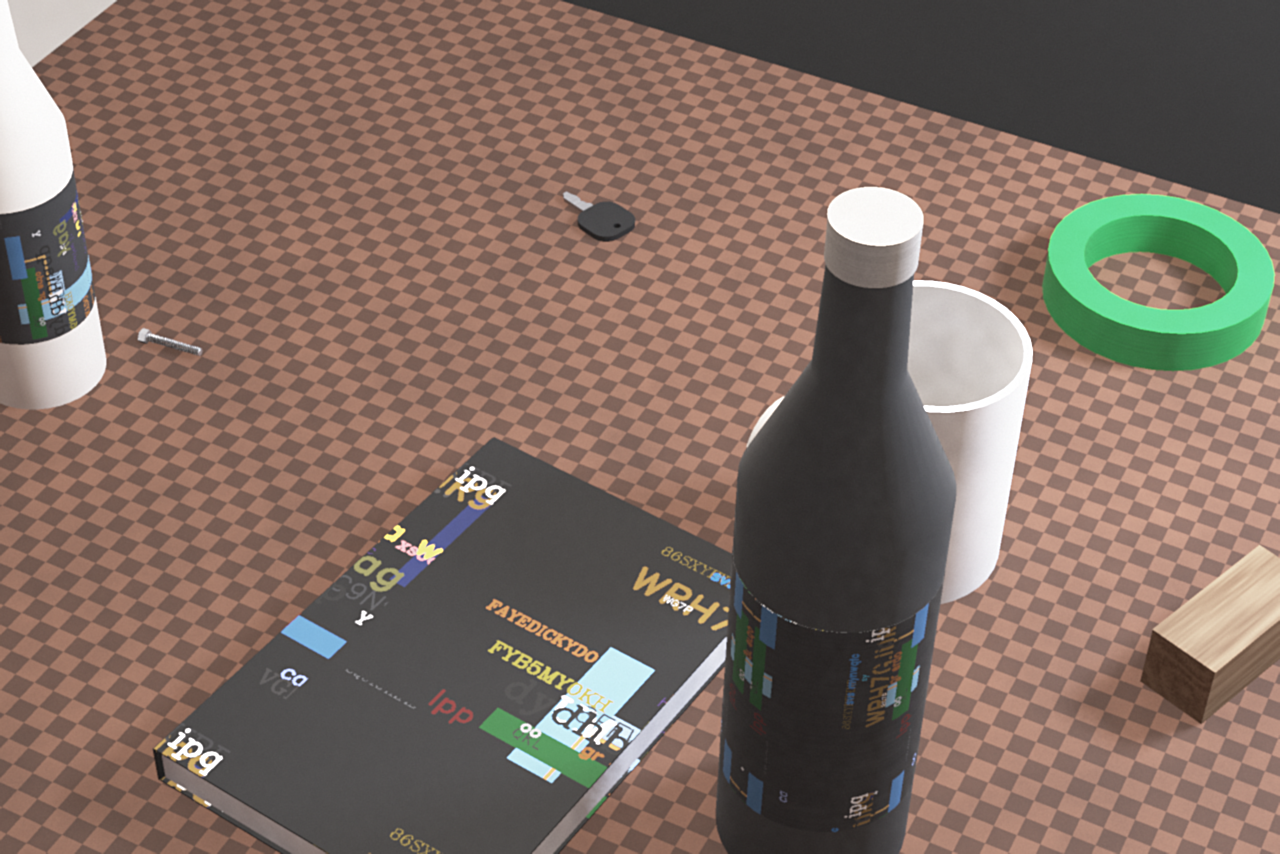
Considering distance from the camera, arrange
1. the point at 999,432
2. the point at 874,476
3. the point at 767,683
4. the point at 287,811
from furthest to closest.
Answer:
the point at 999,432 → the point at 287,811 → the point at 767,683 → the point at 874,476

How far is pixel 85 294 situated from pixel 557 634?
288mm

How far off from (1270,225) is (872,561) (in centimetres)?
53.4

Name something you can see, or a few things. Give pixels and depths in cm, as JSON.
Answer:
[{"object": "key", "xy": [602, 218], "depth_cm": 123.4}, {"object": "book", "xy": [466, 675], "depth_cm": 97.8}]

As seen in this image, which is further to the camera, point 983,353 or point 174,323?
point 174,323

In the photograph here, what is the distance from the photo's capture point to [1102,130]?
1544 mm

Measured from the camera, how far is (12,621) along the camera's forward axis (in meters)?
1.022

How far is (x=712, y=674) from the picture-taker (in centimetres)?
100.6

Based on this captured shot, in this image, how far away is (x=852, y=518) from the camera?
0.793m

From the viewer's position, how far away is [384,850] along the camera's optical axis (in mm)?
911

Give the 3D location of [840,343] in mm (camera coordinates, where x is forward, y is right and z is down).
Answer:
(768, 65, -27)

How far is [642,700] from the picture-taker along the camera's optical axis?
97.0 cm

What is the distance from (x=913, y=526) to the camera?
0.801 metres

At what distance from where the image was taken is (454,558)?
1.027 meters

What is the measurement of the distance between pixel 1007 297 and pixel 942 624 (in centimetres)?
23.1

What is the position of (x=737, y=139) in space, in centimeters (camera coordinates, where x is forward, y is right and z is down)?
(129.4, 5.3, -15.6)

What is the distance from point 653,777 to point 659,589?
0.290ft

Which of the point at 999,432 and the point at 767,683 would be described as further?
the point at 999,432
